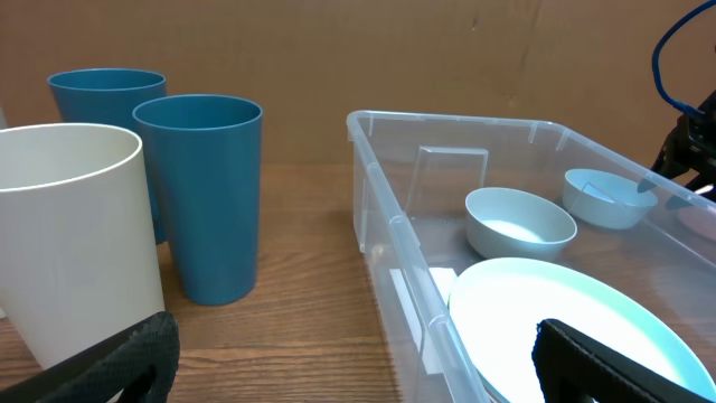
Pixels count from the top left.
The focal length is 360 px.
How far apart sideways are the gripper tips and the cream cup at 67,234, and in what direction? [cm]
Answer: left by 13.6 cm
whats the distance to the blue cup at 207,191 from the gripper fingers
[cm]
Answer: 20.3 cm
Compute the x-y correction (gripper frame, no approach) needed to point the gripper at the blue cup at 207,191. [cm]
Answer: left by 11.0 cm, then down by 3.6 cm
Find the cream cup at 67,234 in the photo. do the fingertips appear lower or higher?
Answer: lower
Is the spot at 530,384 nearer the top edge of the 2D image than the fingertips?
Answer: no
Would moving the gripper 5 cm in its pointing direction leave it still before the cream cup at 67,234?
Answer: yes
